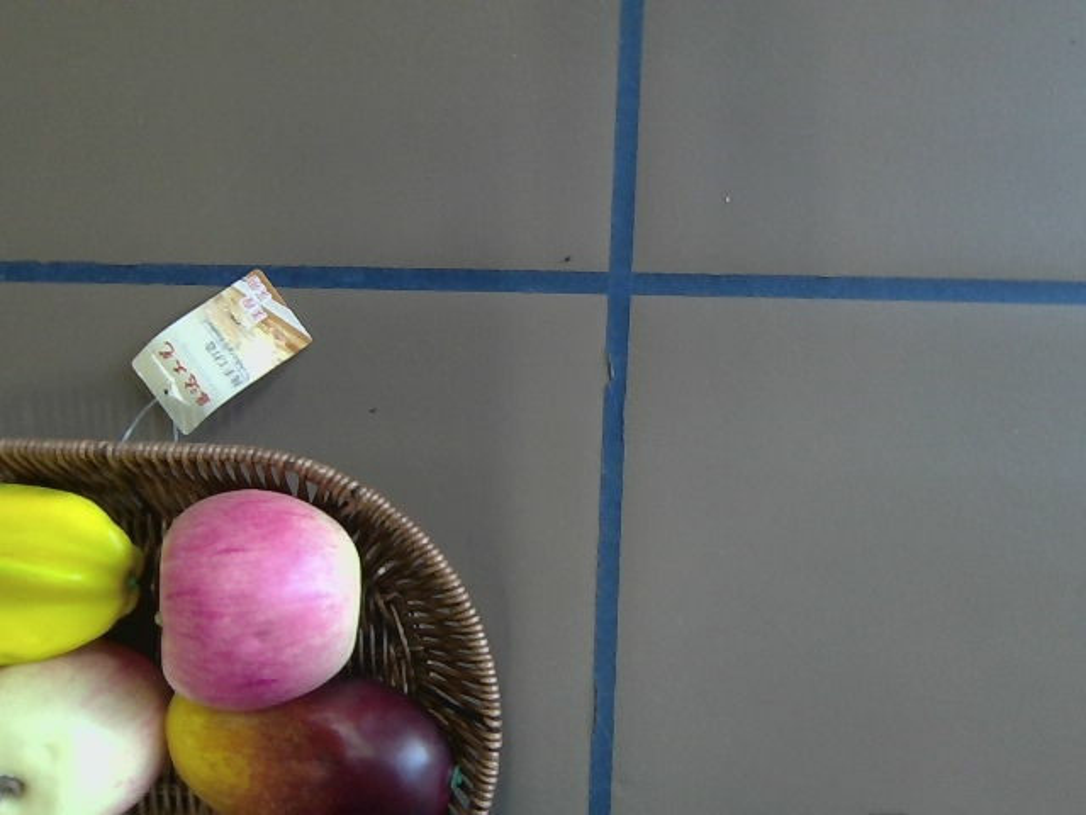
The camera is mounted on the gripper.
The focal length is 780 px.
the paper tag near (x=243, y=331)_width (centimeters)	4.2
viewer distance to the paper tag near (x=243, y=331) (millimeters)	352
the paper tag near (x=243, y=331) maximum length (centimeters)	7.2
